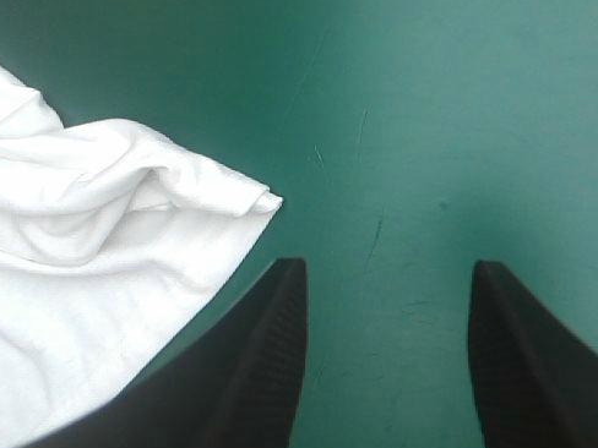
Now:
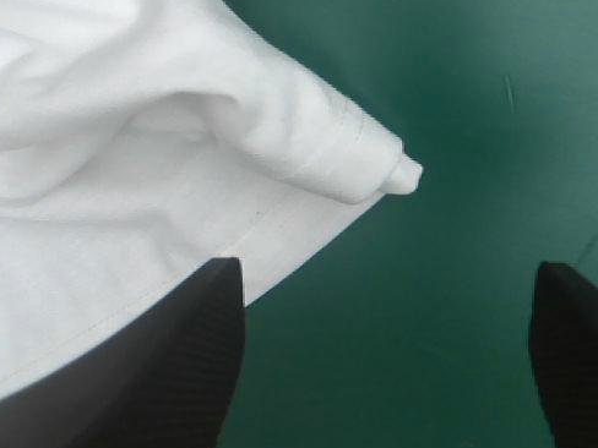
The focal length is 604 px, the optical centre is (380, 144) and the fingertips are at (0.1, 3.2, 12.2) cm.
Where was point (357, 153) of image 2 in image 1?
[238, 191]
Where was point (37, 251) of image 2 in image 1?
[92, 294]
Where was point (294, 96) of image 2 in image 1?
[200, 166]
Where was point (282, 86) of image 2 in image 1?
[193, 163]
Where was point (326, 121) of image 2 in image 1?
[219, 177]
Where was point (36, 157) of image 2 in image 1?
[88, 231]
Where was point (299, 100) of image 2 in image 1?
[203, 169]
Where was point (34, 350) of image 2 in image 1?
[95, 360]
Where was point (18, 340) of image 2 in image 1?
[86, 356]
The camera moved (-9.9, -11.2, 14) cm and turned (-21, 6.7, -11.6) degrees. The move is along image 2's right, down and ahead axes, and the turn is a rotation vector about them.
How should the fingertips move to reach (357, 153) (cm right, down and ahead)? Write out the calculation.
In image 1: (238, 191)
Lens distortion: small
Corrected for the turn = (238, 191) rotated by (21, -6.7, 11.6) degrees = (168, -77)
Parallax in y = -77 − 153 = -230 px
Pixels from centre = -77 − 144 = -221 px
Depth = (focal length × move down − pixels from centre × move ahead) / parallax = (604 × (-11.2) − (-221) × 14) / (-230) = (-6764.8 − (-3094)) / (-230) = -3670.8 / (-230) = 16.0 cm
Right of the camera = (x − centre x) × depth / focal length = (357 − 380) × 16.0 / 604 = -0.6 cm
Down from the camera = (y − centre y) × depth / focal length = (153 − 144) × 16.0 / 604 = 0.2 cm
Offset = (right, down, depth) − fingertips = (-0.6, 0.2, 16.0) − (0.1, 3.2, 12.2) = (-0.7, -3.0, 3.8) cm
Between the fingers? no
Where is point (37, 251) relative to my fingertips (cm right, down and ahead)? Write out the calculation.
In image 1: (92, 294)
Lens distortion: small
Corrected for the turn = (92, 294) rotated by (21, -6.7, 11.6) degrees = (-2, 1)
Parallax in y = 1 − 251 = -250 px
Pixels from centre = 1 − 144 = -143 px
Depth = (focal length × move down − pixels from centre × move ahead) / parallax = (604 × (-11.2) − (-143) × 14) / (-250) = (-6764.8 − (-2002)) / (-250) = -4762.8 / (-250) = 19.1 cm
Right of the camera = (x − centre x) × depth / focal length = (37 − 380) × 19.1 / 604 = -10.8 cm
Down from the camera = (y − centre y) × depth / focal length = (251 − 144) × 19.1 / 604 = 3.4 cm
Offset = (right, down, depth) − fingertips = (-10.8, 3.4, 19.1) − (0.1, 3.2, 12.2) = (-10.9, 0.2, 6.9) cm
Between the fingers? no
